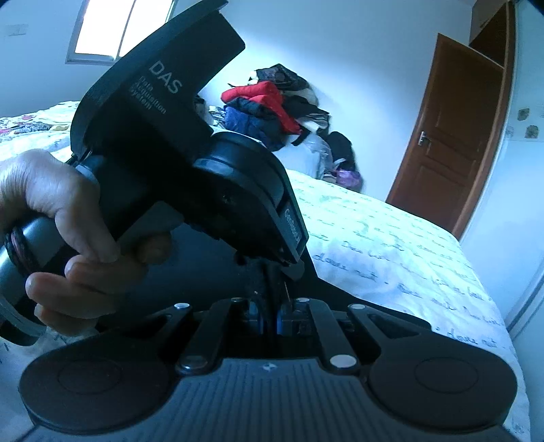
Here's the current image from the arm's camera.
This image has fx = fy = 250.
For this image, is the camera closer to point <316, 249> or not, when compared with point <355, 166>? yes
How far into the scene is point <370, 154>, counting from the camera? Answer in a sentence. It's roughly 2.30 m from the lens.
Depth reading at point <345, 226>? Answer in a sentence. I'd estimate 0.42 m.
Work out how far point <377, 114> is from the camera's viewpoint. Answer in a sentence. I'd say 2.14 m.
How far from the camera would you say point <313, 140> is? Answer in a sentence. It's about 2.05 m away.
